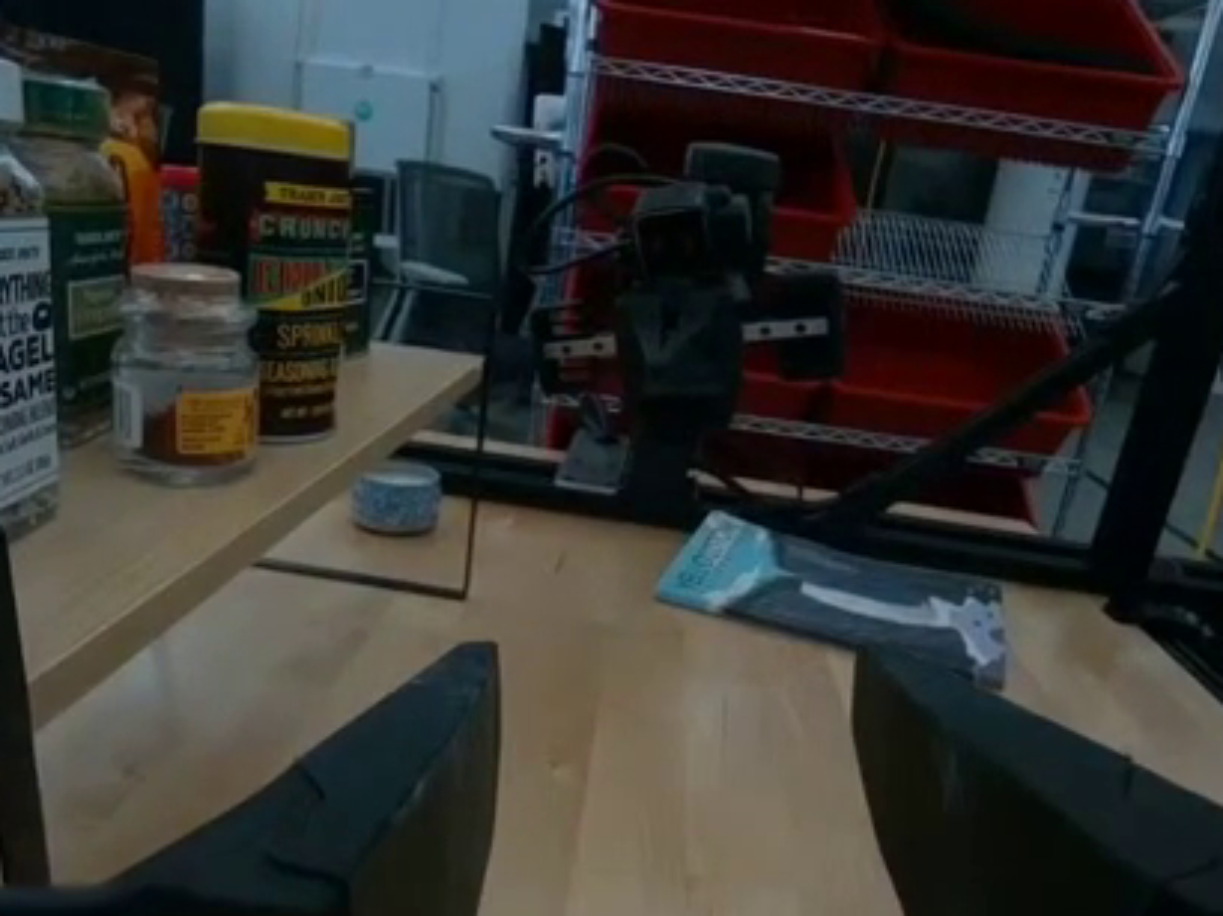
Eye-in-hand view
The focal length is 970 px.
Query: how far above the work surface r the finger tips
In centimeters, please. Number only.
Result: 19.1
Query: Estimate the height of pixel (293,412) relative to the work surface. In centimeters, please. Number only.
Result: 15.7
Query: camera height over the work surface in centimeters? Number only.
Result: 24.4
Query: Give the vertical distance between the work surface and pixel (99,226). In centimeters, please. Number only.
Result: 21.2
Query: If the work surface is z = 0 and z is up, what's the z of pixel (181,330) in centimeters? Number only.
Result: 19.0
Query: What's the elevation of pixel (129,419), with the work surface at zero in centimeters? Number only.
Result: 16.3
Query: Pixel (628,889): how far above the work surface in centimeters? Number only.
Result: 0.0
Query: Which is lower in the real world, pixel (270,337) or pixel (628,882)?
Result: pixel (628,882)
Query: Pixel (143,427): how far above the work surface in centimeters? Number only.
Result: 16.2
